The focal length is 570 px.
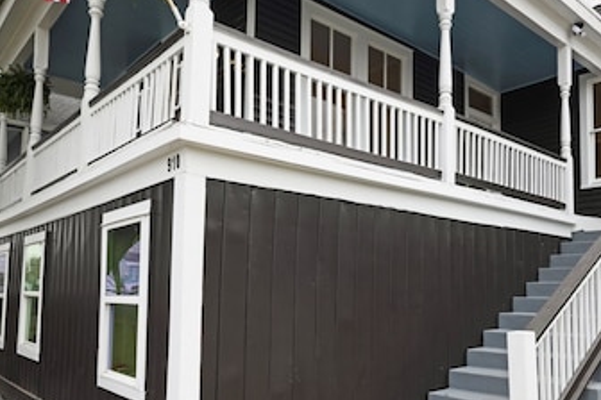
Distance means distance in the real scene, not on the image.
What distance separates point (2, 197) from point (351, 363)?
714 cm

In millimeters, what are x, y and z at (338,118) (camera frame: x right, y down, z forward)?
(343, -674, 4855)

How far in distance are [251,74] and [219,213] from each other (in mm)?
1067

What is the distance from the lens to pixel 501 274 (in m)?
5.73

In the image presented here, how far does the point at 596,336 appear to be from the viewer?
4.11m

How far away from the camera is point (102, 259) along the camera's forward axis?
16.8 ft

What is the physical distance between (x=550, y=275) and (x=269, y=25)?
4.39 metres

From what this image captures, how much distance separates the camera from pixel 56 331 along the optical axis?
6177 millimetres

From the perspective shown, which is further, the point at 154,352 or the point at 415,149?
the point at 415,149

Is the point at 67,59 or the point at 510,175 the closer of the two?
the point at 510,175

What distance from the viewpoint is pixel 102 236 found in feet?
17.0

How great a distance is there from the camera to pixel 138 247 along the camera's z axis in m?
4.50

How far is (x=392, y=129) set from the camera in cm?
511

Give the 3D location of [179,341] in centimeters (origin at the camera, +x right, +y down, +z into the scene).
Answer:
(-73, 89, 358)

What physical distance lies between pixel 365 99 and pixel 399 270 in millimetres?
1541

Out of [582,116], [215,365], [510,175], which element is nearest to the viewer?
[215,365]

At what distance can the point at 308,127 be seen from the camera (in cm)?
453

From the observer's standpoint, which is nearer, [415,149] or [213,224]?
[213,224]

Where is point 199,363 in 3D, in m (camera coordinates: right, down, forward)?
(-0.62, 1.04, 3.61)

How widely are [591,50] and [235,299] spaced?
6702 mm

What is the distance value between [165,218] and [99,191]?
156cm

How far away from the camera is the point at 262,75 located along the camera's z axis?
168 inches

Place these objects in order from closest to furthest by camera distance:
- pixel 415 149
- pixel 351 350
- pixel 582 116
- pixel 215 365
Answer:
pixel 215 365 → pixel 351 350 → pixel 415 149 → pixel 582 116
